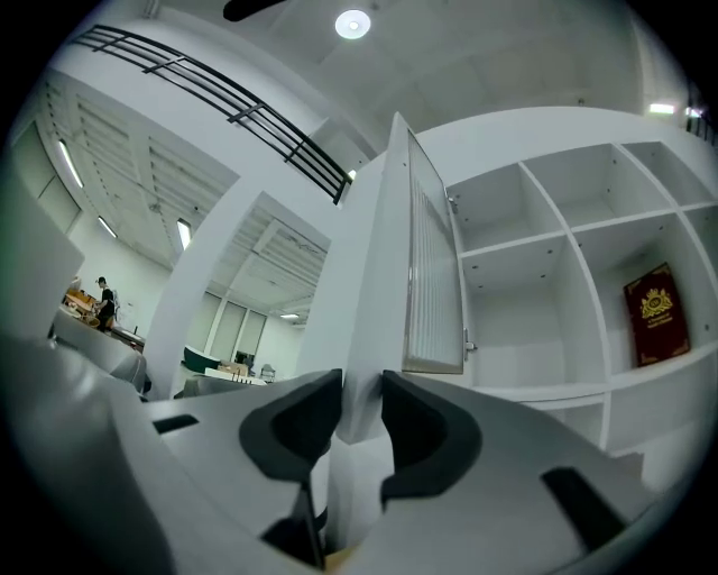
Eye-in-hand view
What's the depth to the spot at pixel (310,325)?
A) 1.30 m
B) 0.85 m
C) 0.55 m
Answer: A
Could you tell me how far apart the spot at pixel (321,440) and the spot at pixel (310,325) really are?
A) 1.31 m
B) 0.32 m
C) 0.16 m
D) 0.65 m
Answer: A
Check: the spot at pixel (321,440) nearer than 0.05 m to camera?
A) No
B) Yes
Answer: A
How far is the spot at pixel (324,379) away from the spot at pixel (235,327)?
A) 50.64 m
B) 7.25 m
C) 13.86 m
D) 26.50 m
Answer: B
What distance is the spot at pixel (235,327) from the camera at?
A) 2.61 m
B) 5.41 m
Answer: B
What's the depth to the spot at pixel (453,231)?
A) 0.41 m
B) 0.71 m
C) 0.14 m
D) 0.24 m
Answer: A
